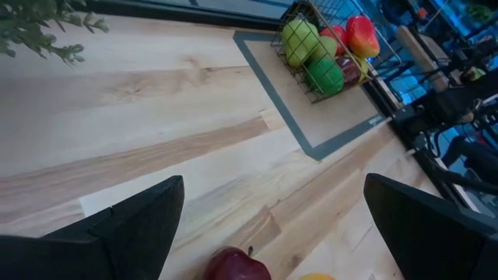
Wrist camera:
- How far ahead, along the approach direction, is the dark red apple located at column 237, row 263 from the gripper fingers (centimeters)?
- 7.0 centimeters.
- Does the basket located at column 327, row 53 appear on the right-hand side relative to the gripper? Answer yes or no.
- Yes.
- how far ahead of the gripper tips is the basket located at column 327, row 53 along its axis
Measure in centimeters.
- 40.1 centimeters.
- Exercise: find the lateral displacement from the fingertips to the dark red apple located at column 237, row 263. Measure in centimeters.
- Left by 2.3 centimeters.
